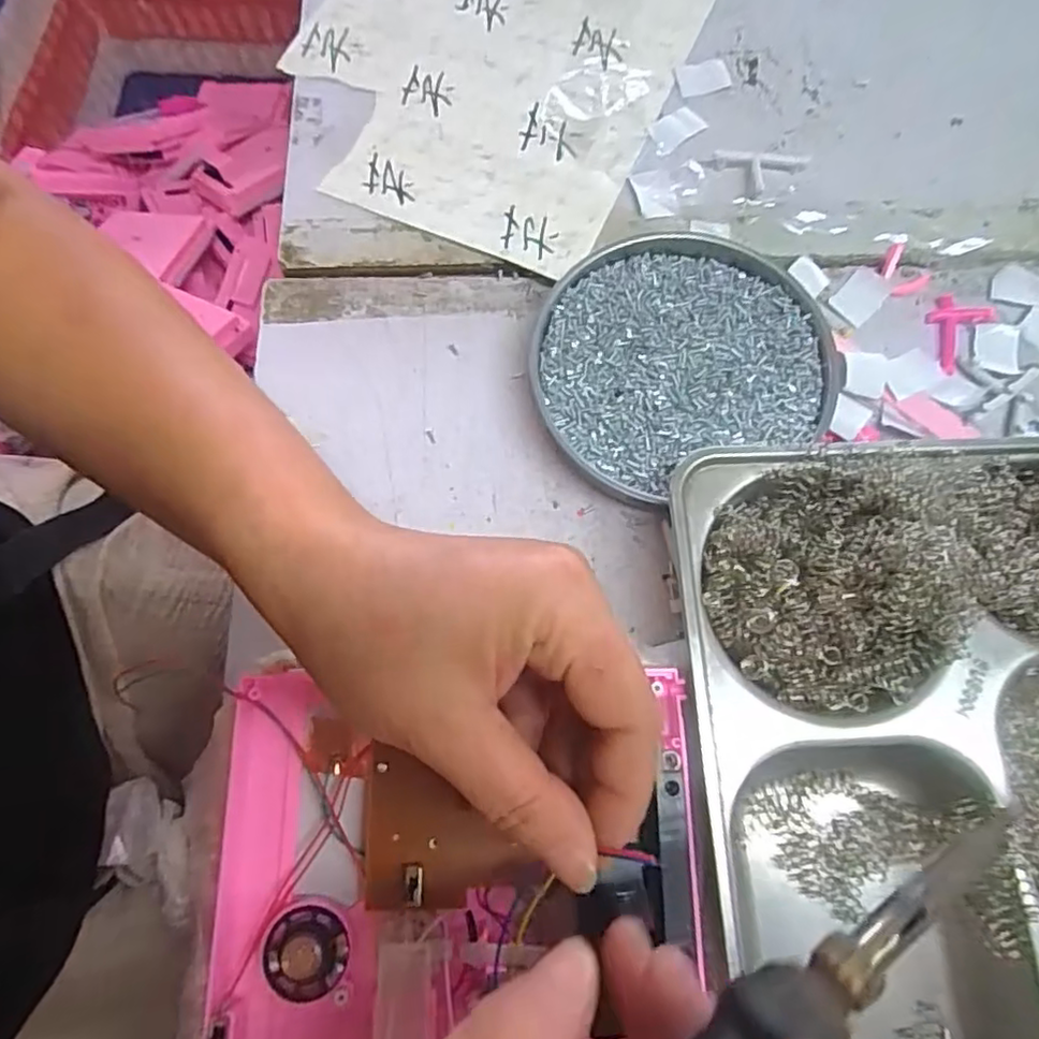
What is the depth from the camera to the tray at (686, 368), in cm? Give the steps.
Edges: (529, 368), (843, 368)
Real size across the view ~ 14.8 cm
Size in the image = 843 - 529 = 314 px
Focal length ~ 670 px
Distance = focal length * real size / size in the image = 670 * 14.8 / 314 = 31.6 cm
